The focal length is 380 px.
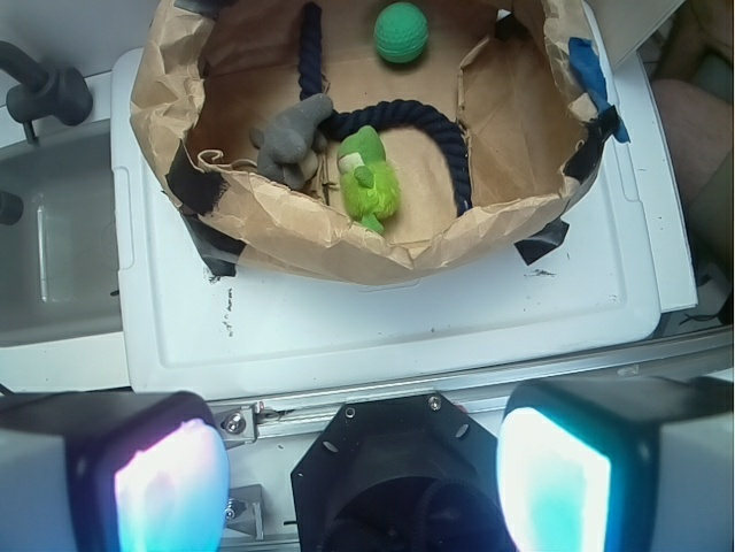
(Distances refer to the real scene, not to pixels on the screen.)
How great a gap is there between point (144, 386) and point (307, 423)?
129 millimetres

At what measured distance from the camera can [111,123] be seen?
31.6cm

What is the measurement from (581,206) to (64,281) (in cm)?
48.6

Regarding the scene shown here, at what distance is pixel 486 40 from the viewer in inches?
10.62

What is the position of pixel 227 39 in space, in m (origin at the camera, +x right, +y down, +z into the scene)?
(-0.091, -0.181, 0.273)

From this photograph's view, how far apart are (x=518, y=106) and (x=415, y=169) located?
95 millimetres

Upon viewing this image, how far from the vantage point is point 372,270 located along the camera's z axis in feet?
0.562

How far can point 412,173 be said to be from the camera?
0.948 feet

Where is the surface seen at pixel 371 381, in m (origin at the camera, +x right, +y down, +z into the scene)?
(0.017, 0.074, 0.281)

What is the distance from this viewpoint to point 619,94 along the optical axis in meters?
0.295

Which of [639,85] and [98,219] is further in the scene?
[98,219]

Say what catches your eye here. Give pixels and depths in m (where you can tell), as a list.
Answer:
- rope (402, 113)
- green animal (368, 175): 0.249 m
- grey plush (294, 138): 0.234 m
- paper bin (345, 246): 0.163 m

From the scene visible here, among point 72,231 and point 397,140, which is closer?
point 397,140

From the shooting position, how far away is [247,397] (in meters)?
0.283

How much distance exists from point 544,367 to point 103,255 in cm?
41.8

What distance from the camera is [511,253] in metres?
0.284

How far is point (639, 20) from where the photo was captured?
0.249 meters
